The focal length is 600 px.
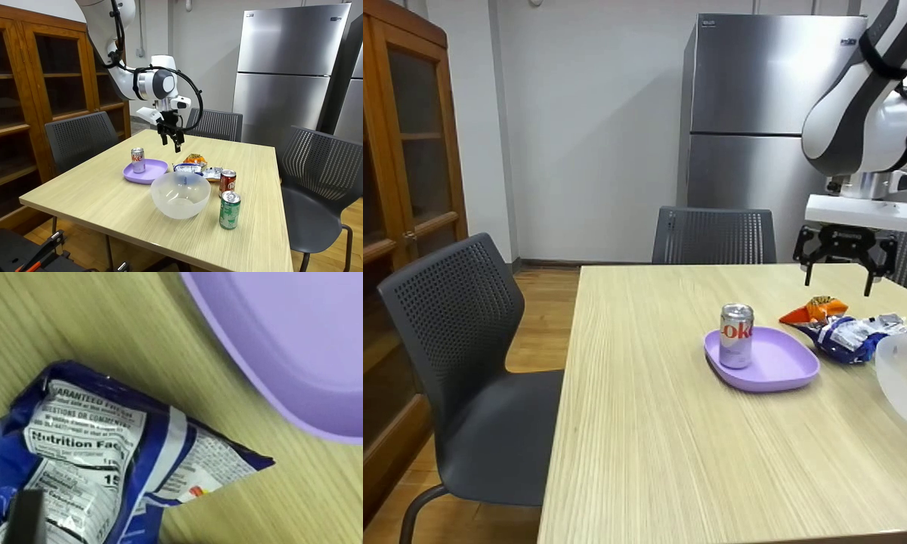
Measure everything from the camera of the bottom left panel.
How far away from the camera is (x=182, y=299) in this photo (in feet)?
0.948

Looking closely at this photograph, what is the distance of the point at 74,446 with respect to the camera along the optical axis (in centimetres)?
25.1

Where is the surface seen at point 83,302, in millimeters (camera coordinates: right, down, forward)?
(-47, -50, 282)

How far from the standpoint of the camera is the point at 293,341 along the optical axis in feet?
0.996

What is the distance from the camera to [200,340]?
11.76 inches

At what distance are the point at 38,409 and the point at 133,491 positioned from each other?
5.4 cm

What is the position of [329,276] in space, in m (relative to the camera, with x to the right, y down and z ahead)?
(0.067, -0.061, 0.295)

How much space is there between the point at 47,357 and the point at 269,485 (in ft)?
0.461

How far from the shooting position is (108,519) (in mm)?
268

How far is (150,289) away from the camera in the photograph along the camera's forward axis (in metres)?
0.285

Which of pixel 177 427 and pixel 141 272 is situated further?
pixel 141 272

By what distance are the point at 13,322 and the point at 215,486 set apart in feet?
0.406

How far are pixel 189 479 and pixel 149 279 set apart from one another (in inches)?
3.74

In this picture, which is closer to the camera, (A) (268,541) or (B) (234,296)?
(B) (234,296)

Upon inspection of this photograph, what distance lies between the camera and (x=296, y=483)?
34.0cm

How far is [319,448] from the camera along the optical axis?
0.333 m

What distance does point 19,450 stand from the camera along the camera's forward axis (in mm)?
267

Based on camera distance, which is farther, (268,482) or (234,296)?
(268,482)

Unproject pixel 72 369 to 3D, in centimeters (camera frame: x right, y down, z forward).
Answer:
(-4.8, -1.7, 25.8)

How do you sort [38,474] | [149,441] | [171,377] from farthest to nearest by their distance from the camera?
[171,377], [38,474], [149,441]

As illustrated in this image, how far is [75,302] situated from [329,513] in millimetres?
186

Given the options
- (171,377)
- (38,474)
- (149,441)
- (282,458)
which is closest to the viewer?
(149,441)

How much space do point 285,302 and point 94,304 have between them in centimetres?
9.0
